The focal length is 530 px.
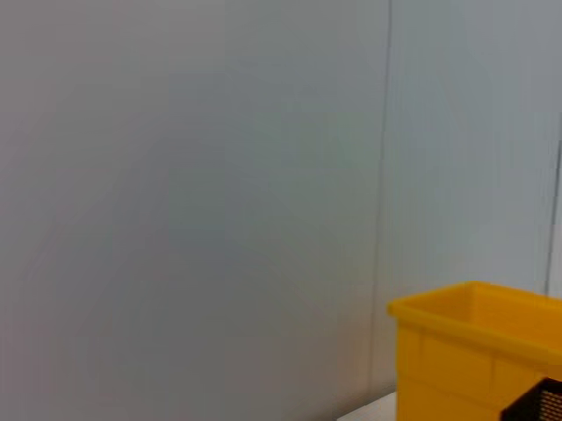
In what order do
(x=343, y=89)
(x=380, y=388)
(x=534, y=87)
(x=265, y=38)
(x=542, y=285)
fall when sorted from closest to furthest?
(x=265, y=38) → (x=343, y=89) → (x=380, y=388) → (x=534, y=87) → (x=542, y=285)

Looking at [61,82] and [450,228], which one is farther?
[450,228]

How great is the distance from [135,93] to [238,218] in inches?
4.79

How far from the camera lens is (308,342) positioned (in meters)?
0.48

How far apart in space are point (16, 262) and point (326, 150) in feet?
0.86

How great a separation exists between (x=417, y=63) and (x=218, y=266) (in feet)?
0.97

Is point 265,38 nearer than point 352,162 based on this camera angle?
Yes

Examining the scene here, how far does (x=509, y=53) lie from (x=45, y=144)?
558mm

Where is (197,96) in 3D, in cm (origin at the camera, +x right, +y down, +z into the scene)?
(-5.5, -8.2, 37.7)

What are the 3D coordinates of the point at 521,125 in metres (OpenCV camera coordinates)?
(0.315, -0.111, 0.691)

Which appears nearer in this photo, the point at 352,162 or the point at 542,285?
the point at 352,162

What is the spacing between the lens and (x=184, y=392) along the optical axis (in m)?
0.40

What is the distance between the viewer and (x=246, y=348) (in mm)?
432

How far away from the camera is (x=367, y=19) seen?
1.580 feet

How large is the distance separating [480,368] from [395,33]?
308mm

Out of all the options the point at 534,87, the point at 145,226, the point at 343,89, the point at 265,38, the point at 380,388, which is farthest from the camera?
the point at 534,87

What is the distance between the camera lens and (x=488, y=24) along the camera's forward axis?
2.014 feet

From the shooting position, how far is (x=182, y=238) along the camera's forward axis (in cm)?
38.2

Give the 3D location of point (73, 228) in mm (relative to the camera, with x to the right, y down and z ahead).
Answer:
(-124, 10, 331)

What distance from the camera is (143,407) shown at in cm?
37.7

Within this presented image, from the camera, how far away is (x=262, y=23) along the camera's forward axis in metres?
0.41

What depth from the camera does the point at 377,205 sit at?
1.709 ft

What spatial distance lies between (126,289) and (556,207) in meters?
0.66
